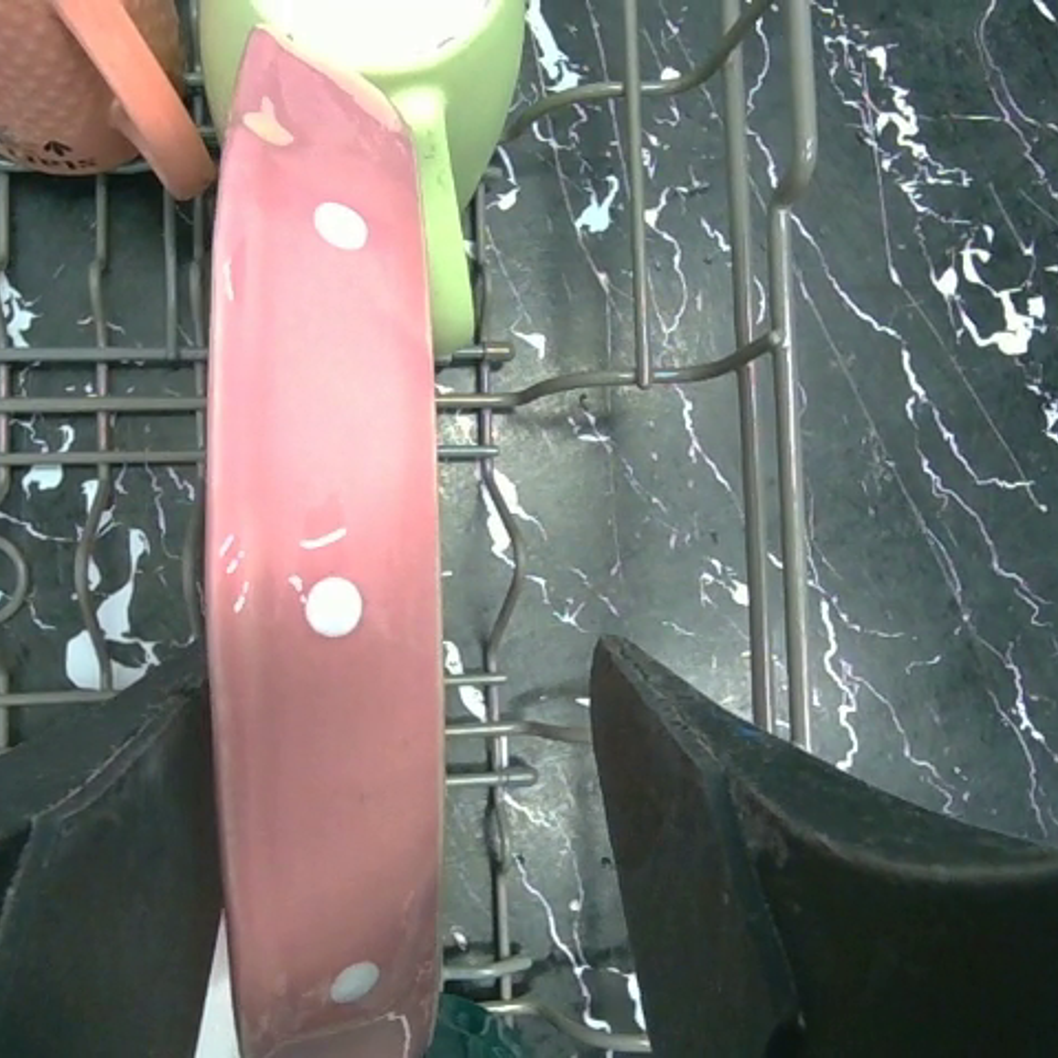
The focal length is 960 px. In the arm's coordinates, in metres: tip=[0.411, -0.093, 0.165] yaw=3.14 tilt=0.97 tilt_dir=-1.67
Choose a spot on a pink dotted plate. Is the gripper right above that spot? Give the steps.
Pink dotted plate: pixel (325, 439)
Going straight down, the gripper lands at: (419, 651)
Offset right in the image ≈ -0.016 m
Offset up in the image ≈ 0.024 m
Image right, in the arm's axes = (cos(yaw), sin(yaw)) = (cos(3.14), sin(3.14)) = (-1.000, 0.002)
Image up, in the arm's axes = (-sin(yaw), cos(yaw)) = (-0.002, -1.000)
Move = offset right × image right + offset up × image up = -0.016 × (-1.000, 0.002) + 0.024 × (-0.002, -1.000) = (0.016, -0.024) m
Goal = tip + move = (0.411, -0.093) + (0.016, -0.024) = (0.427, -0.117) m
Distance to move = √(0.016² + (-0.024)²) = 0.029 m
Lined up (within 0.02 m)? 0.029 ≥ 0.02, so no
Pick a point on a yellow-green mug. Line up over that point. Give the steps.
Yellow-green mug: pixel (435, 49)
Going straight down, the gripper lands at: (419, 651)
Offset right in the image ≈ 0.007 m
Offset up in the image ≈ 0.118 m
Image right, in the arm's axes = (cos(yaw), sin(yaw)) = (cos(3.14), sin(3.14)) = (-1.000, 0.002)
Image up, in the arm's axes = (-sin(yaw), cos(yaw)) = (-0.002, -1.000)
Move = offset right × image right + offset up × image up = 0.007 × (-1.000, 0.002) + 0.118 × (-0.002, -1.000) = (-0.007, -0.118) m
Goal = tip + move = (0.411, -0.093) + (-0.007, -0.118) = (0.404, -0.211) m
Distance to move = √((-0.007)² + (-0.118)²) = 0.118 m
Already lined up (within 0.02 m)? 0.118 ≥ 0.02, so no
